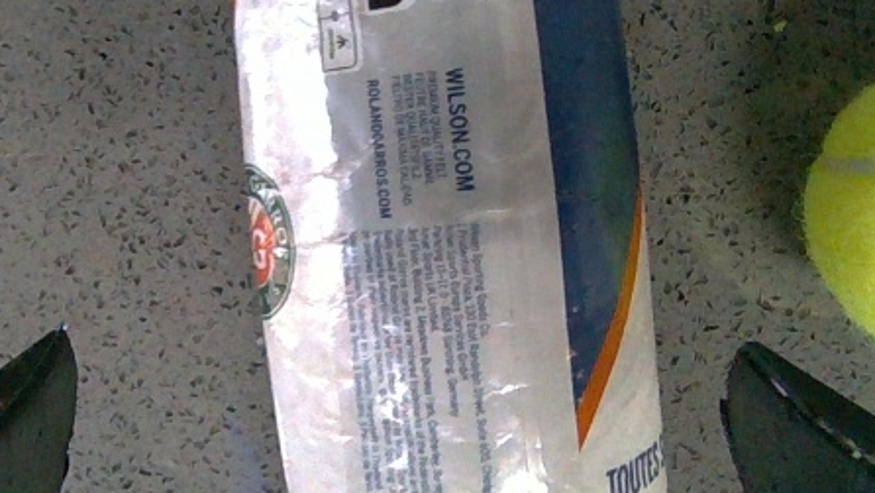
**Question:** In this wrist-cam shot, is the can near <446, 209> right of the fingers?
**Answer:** Yes.

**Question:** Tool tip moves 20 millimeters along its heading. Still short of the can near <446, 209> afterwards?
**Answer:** Yes.

